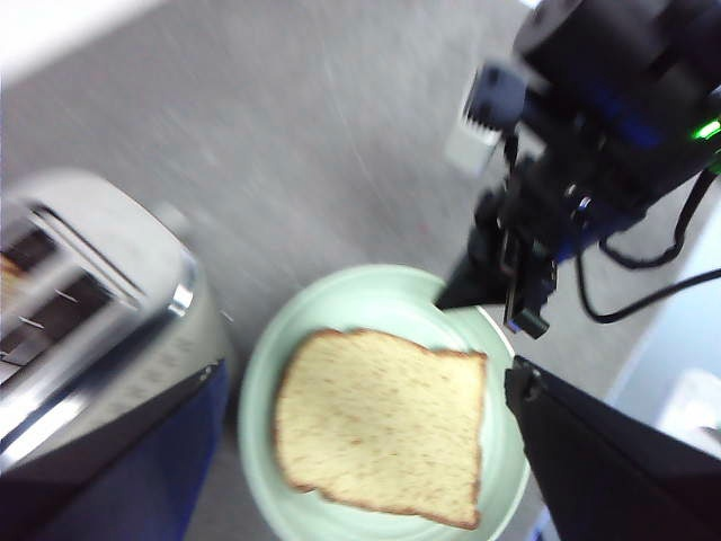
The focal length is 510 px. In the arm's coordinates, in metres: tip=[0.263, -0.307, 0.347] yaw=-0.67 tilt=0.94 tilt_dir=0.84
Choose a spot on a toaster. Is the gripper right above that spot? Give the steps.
Toaster: pixel (91, 293)
Where the gripper would land: (341, 531)
Error right in the picture: about -0.159 m
Error up in the picture: about 0.112 m
Picture right, in the arm's axes = (cos(yaw), sin(yaw)) = (cos(-0.67), sin(-0.67)) = (0.784, -0.621)
Picture up, in the arm's axes = (-sin(yaw), cos(yaw)) = (0.621, 0.784)
Move = error right * picture right + error up * picture up = -0.159 * (0.784, -0.621) + 0.112 * (0.621, 0.784) = (-0.055, 0.187) m
New position = tip + move = (0.263, -0.307) + (-0.055, 0.187) = (0.208, -0.120) m
Length of the move = sqrt((-0.055)^2 + 0.187^2) = 0.195 m
Lined up (within 0.02 m)? 0.195 >= 0.02, so no
